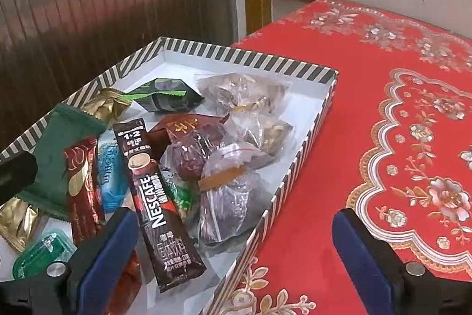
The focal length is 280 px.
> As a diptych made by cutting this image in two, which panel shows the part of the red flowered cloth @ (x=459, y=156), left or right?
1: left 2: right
2
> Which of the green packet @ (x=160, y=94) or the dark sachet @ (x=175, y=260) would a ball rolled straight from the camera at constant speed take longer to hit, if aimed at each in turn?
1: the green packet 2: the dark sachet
1
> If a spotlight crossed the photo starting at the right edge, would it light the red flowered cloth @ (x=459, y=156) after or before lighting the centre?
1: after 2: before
2
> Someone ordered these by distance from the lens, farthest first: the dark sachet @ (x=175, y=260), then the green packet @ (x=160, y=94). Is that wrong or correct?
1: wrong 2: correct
1
